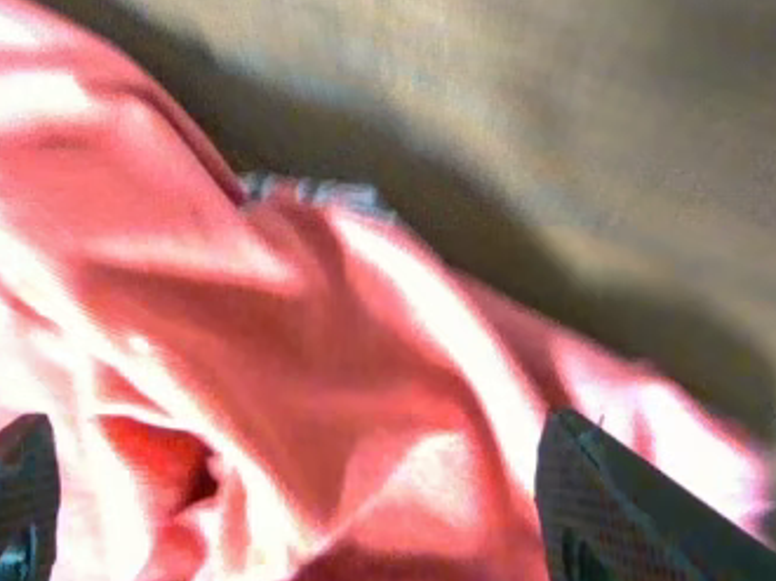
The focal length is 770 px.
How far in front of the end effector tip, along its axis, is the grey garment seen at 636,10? The axial distance from the jaws to the grey garment seen at 636,10 is 0.136 metres.
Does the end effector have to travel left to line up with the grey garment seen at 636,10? no
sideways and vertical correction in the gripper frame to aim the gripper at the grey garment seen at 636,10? To line the gripper up with the grey garment seen at 636,10 in its own frame, it should move 0.092 metres to the right and 0.031 metres up.
